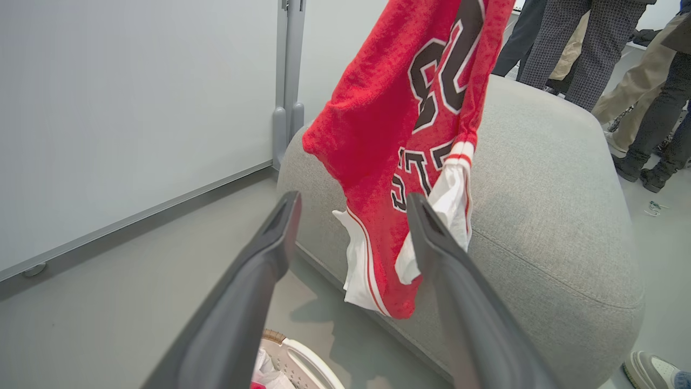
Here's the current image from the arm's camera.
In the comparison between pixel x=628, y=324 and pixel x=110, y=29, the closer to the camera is pixel x=628, y=324.
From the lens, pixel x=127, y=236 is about 566 millimetres away.
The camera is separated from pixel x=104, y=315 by 434 millimetres.
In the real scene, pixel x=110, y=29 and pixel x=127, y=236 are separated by 424 millimetres, point to point.
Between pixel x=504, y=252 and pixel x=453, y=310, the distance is 287 millimetres.
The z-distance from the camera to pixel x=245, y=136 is 663 millimetres.
